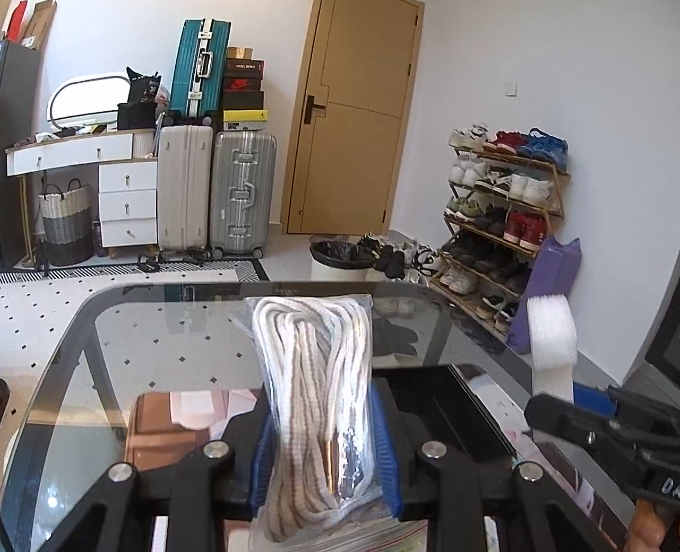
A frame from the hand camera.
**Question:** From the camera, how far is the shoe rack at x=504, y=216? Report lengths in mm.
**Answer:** 1552 millimetres

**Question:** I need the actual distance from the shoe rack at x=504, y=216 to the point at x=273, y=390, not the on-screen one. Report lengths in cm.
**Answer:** 174.0 centimetres

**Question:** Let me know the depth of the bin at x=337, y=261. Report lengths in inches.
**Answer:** 47.5 inches

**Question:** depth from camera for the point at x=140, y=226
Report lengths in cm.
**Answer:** 155.9 centimetres

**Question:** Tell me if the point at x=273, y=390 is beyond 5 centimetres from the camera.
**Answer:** Yes

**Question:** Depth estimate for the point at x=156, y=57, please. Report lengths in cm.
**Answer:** 147.9 centimetres

